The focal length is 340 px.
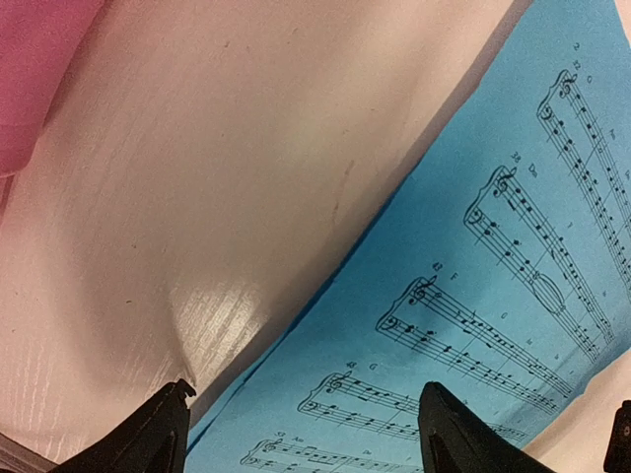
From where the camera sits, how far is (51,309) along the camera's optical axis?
0.276 feet

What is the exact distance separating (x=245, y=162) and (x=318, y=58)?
0.03 metres

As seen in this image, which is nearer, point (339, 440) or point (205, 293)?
point (205, 293)

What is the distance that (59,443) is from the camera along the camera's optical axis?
10.7 centimetres

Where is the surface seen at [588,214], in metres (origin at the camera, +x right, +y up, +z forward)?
(0.109, 0.006, 0.098)

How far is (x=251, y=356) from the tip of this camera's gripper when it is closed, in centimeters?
2.2

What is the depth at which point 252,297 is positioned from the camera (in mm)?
91

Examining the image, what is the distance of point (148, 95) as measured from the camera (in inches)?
2.71

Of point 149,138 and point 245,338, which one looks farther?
point 245,338

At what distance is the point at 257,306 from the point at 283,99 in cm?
5.6

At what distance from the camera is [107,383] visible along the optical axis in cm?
9.6

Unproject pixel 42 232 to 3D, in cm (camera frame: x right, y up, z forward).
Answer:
(-7.5, 0.0, 7.5)

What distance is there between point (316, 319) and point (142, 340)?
0.178ft

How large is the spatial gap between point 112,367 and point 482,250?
12.6 centimetres

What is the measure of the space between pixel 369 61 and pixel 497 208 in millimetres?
57

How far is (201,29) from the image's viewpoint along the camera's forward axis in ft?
0.21

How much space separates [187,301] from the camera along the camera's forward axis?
89 mm

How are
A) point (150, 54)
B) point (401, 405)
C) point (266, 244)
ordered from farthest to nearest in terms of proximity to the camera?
point (401, 405)
point (266, 244)
point (150, 54)

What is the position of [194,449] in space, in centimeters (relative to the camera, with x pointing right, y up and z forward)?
(-4.5, -9.0, 11.2)

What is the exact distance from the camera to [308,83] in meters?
0.07

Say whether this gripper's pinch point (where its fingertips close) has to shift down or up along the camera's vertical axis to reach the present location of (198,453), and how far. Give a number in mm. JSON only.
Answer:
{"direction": "down", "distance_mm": 40}

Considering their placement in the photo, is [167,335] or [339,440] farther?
[339,440]

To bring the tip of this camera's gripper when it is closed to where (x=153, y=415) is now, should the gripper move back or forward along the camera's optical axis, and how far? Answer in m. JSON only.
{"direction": "back", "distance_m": 0.022}

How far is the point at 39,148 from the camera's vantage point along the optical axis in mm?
68

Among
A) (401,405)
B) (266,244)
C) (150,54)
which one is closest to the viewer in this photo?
(150,54)

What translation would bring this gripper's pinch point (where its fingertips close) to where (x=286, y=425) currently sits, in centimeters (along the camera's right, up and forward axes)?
(-0.7, -2.0, 1.8)

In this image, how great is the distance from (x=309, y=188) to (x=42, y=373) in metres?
0.12
